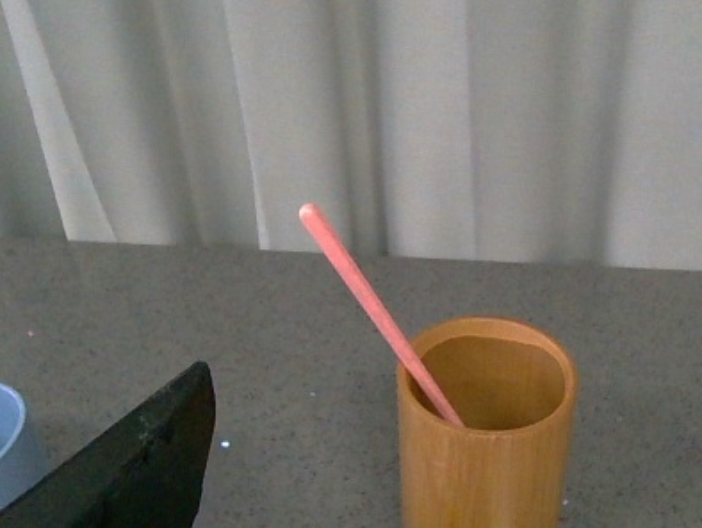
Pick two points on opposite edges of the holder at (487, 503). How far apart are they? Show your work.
Real size ≈ 7.5 cm
Edges: (401, 470), (565, 470)
Size in the image = 565 − 401 = 164 px
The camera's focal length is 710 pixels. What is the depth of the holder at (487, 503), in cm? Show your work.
Depth = focal length × real size / size in the image = 710 × 7.5 / 164 = 32.5 cm
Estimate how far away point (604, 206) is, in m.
0.631
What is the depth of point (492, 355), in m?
0.361
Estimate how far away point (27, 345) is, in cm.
55.7
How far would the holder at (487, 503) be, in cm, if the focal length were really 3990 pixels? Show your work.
Depth = focal length × real size / size in the image = 3990 × 7.5 / 164 = 182.5 cm
